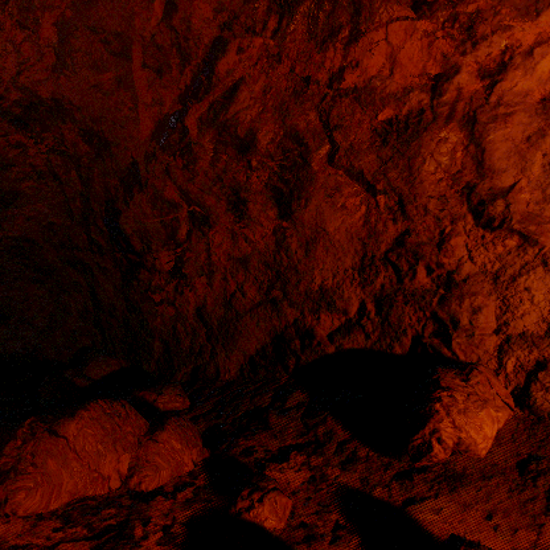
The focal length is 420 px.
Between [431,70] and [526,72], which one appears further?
[431,70]

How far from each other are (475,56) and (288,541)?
64.6 inches

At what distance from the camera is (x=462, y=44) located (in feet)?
4.94

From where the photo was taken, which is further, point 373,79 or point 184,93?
point 184,93

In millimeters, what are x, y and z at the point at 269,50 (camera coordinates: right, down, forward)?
(-29, -954, 1762)

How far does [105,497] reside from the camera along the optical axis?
1.18 meters

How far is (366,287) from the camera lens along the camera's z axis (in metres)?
1.64

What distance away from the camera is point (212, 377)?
77.4 inches

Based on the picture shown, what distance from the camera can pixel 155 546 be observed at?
1.05 m

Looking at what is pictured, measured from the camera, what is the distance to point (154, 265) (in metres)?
2.05

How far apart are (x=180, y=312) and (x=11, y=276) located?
108cm

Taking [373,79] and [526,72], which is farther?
[373,79]

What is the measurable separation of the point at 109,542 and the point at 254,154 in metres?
1.46

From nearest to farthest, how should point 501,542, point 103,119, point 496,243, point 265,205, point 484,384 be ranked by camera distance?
point 501,542 < point 484,384 < point 496,243 < point 265,205 < point 103,119

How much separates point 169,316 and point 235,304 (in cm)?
38

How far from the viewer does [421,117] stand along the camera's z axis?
1.54 meters

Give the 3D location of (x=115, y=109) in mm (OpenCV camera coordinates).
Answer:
(-770, -800, 1970)

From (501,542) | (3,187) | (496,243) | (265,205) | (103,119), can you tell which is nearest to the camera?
(501,542)

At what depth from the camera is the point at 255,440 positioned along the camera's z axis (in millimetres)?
1515

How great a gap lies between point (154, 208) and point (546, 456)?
1.73 m

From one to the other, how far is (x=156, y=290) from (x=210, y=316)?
12.7 inches

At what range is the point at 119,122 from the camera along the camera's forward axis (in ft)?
6.48

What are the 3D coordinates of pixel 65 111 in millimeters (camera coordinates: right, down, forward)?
(-1064, -828, 2060)
